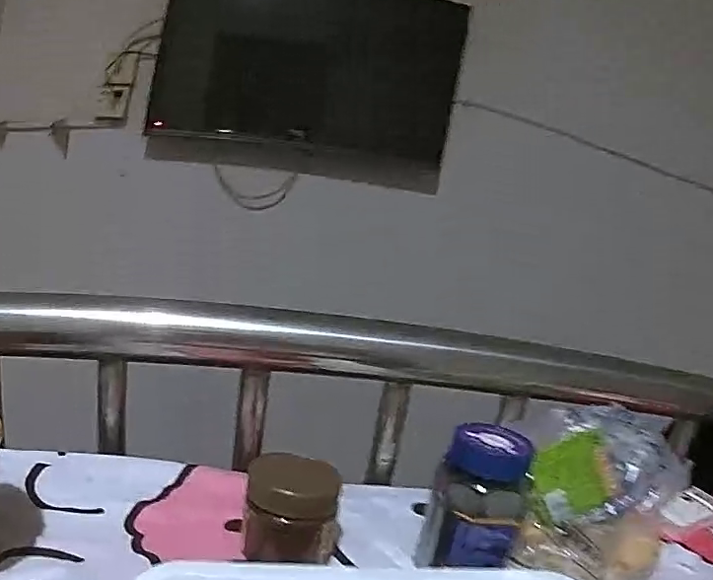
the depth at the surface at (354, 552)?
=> Looks like 45.3 centimeters.
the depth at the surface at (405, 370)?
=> Looks like 60.1 centimeters.
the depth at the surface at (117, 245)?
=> Looks like 155.3 centimeters.
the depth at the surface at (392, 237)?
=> Looks like 166.8 centimeters.
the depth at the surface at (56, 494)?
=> Looks like 45.2 centimeters.
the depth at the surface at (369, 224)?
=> Looks like 165.1 centimeters.
